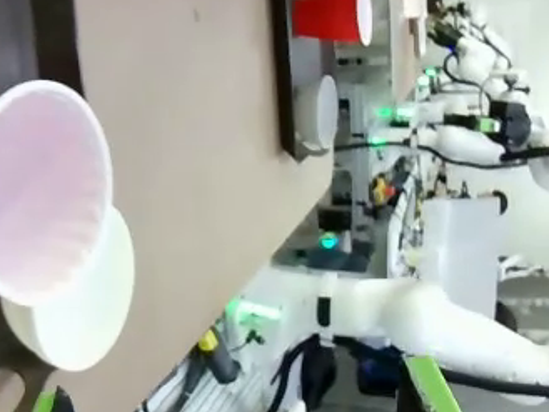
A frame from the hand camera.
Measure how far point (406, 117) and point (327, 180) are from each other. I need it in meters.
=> 2.090m
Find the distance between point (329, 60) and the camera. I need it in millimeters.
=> 1086mm
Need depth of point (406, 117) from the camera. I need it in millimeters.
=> 3174mm
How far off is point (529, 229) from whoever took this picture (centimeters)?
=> 540.3cm
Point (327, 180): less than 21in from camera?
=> no
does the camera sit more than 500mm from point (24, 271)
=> no
